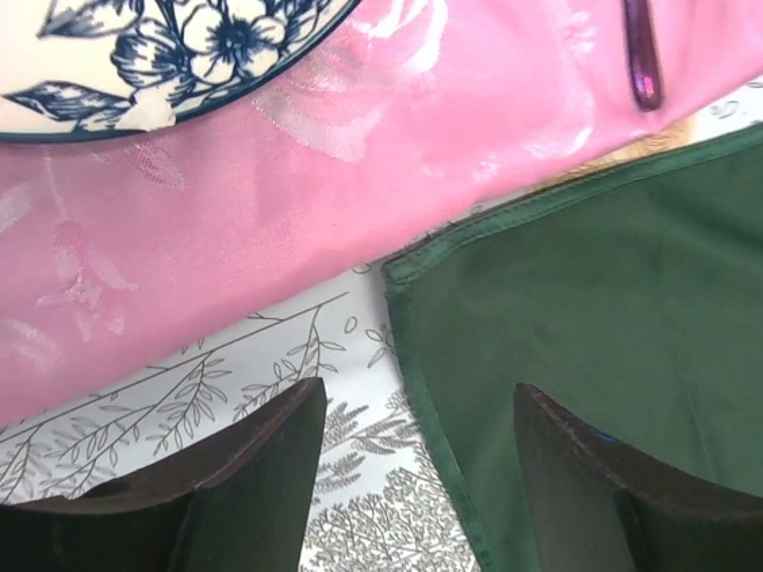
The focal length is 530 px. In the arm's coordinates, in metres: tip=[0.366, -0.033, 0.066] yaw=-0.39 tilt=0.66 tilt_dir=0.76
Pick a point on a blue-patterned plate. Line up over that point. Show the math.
Blue-patterned plate: pixel (95, 68)
Going straight down, the gripper lands at: (378, 343)
Error right in the image: about -0.075 m
Error up in the image: about 0.085 m
Image right, in the arm's axes = (cos(yaw), sin(yaw)) = (cos(-0.39), sin(-0.39)) = (0.925, -0.380)
Image up, in the arm's axes = (-sin(yaw), cos(yaw)) = (0.380, 0.925)
Move = error right * image right + error up * image up = -0.075 * (0.925, -0.380) + 0.085 * (0.380, 0.925) = (-0.037, 0.107) m
Goal = tip + move = (0.366, -0.033) + (-0.037, 0.107) = (0.329, 0.074) m
Distance to move = sqrt((-0.037)^2 + 0.107^2) = 0.113 m
Lined up already (within 0.02 m)? 0.113 >= 0.02, so no
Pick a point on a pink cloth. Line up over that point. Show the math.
Pink cloth: pixel (434, 107)
Going straight down, the gripper lands at: (378, 343)
Error right in the image: about 0.016 m
Error up in the image: about 0.079 m
Image right, in the arm's axes = (cos(yaw), sin(yaw)) = (cos(-0.39), sin(-0.39)) = (0.925, -0.380)
Image up, in the arm's axes = (-sin(yaw), cos(yaw)) = (0.380, 0.925)
Move = error right * image right + error up * image up = 0.016 * (0.925, -0.380) + 0.079 * (0.380, 0.925) = (0.045, 0.067) m
Goal = tip + move = (0.366, -0.033) + (0.045, 0.067) = (0.411, 0.034) m
Distance to move = sqrt(0.045^2 + 0.067^2) = 0.081 m
Lined up already (within 0.02 m)? 0.081 >= 0.02, so no
